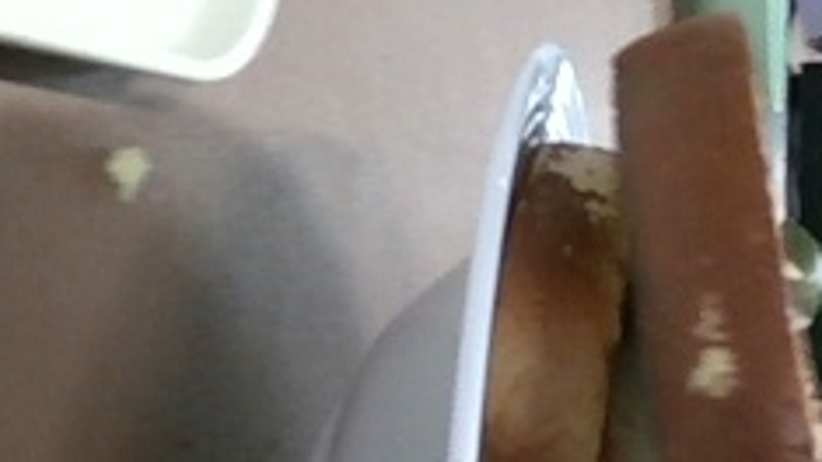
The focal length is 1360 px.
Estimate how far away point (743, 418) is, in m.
0.163
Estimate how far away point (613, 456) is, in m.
0.179
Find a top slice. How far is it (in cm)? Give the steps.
Position in the image: (743, 414)
Edge pixels: (658, 424), (818, 403)
Apparent size = √((818 - 658)² + (424 - 403)²) = 161 px
True size ≈ 1.9 cm
Distance from the camera = focal length × true size / apparent size = 1360 × 1.9 / 161 = 16.0 cm
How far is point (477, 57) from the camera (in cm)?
40.2
